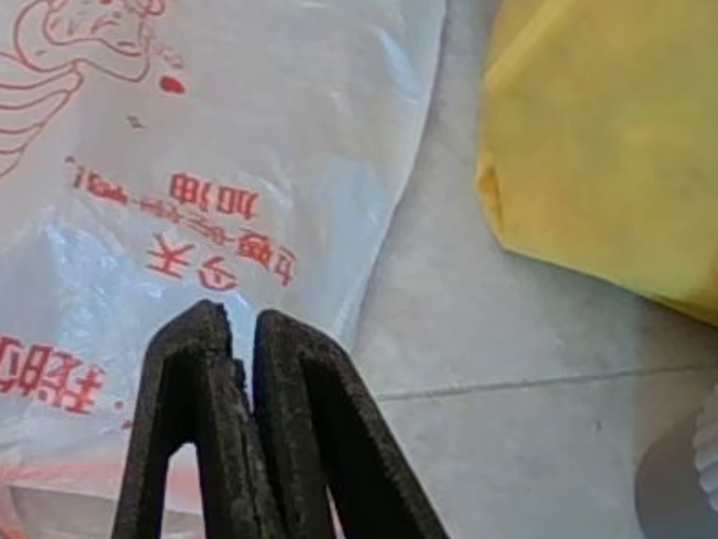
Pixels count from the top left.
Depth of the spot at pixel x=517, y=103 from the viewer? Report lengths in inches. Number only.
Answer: 26.9
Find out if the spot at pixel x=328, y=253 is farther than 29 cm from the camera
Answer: yes
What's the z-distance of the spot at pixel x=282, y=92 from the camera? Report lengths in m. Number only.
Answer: 0.686
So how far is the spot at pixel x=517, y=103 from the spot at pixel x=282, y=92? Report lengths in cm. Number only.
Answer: 12.9
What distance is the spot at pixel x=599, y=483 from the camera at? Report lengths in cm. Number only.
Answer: 67.6
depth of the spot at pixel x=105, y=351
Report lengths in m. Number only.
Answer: 0.566
